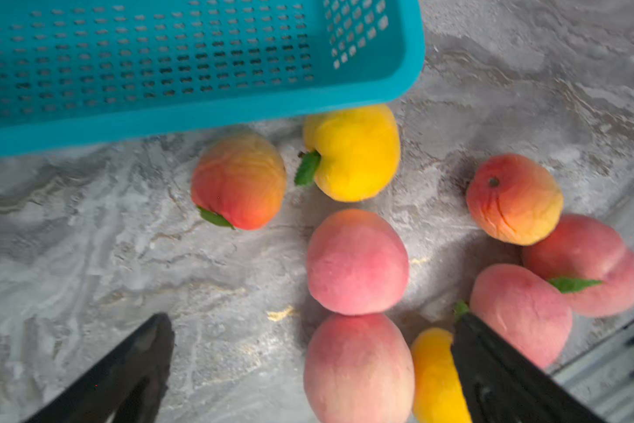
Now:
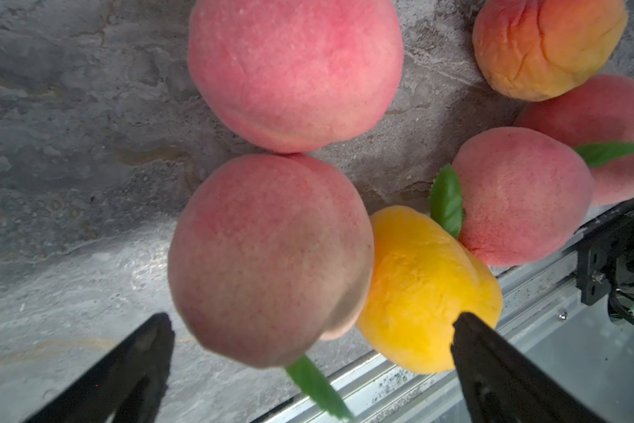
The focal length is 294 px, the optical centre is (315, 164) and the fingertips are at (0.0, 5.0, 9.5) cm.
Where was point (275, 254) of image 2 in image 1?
[357, 378]
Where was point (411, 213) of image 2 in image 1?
[441, 337]
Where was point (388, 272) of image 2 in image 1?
[427, 382]
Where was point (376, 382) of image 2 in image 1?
out of view
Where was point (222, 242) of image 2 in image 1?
[331, 373]
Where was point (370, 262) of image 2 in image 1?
[411, 378]
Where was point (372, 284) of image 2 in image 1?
[417, 391]
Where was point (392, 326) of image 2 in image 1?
[435, 420]
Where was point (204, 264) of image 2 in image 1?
[325, 385]
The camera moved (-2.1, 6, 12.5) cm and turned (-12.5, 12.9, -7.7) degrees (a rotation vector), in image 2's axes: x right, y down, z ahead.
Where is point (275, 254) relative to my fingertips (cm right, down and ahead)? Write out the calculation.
Same point in image 1: (357, 378)
Lens distortion: small, but non-square pixels can throw off triangulation
Depth by eye ≈ 9.1 cm
Right of the camera ≈ -1.2 cm
Down from the camera ≈ 2.6 cm
Offset = (right, down, depth) - fingertips = (-1.2, 2.6, 9.1) - (0.0, 5.0, 9.5) = (-1.2, -2.4, -0.4) cm
Between the fingers? no
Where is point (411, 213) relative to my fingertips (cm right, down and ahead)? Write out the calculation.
Same point in image 1: (441, 337)
Lens distortion: small
Without the rotation = (441, 337) rotated by (12.5, -12.9, 7.7) degrees = (344, 261)
Parallax in x = 344 - 411 = -67 px
Pixels from centre = 344 - 315 = 29 px
Depth = (focal length × move right - pixels from centre × move ahead) / parallax = (294 × (-2.1) - 29 × 12.5) / (-67) = (-617.4 - 362.5) / (-67) = -979.9 / (-67) = 14.6 cm
Right of the camera = (x - centre x) × depth / focal length = (411 - 315) × 14.6 / 294 = 4.8 cm
Down from the camera = (y - centre y) × depth / focal length = (213 - 164) × 14.6 / 294 = 2.4 cm
Offset = (right, down, depth) - fingertips = (4.8, 2.4, 14.6) - (0.0, 5.0, 9.5) = (4.8, -2.6, 5.1) cm
Between the fingers? no
